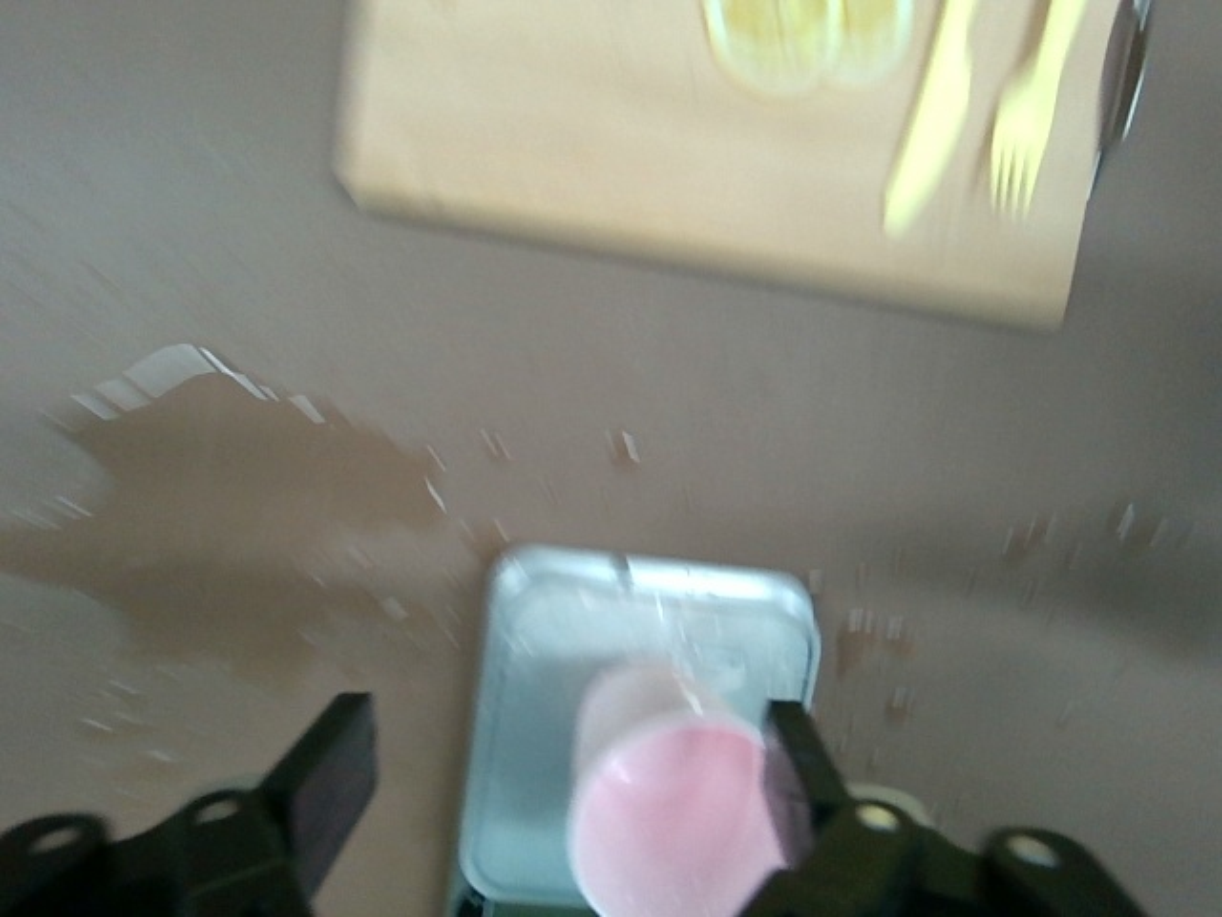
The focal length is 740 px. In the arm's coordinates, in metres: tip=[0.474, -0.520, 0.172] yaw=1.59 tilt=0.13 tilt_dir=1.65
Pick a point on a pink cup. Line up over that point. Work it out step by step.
Pink cup: at (663, 797)
Spot straight below the gripper: (548, 594)
Gap right in the picture ≈ 0.029 m
Gap up in the picture ≈ -0.042 m
Picture right, in the arm's axes = (cos(yaw), sin(yaw)) = (cos(1.59), sin(1.59)) = (-0.019, 1.000)
Picture up, in the arm's axes = (-sin(yaw), cos(yaw)) = (-1.000, -0.019)
Move = gap right × picture right + gap up × picture up = 0.029 × (-0.019, 1.000) + (-0.042) × (-1.000, -0.019) = (0.041, 0.030) m
New position = tip + move = (0.474, -0.520) + (0.041, 0.030) = (0.515, -0.490) m
Distance to move = √(0.041² + 0.030²) = 0.051 m
Lined up already (within 0.02 m)? 0.051 ≥ 0.02, so no
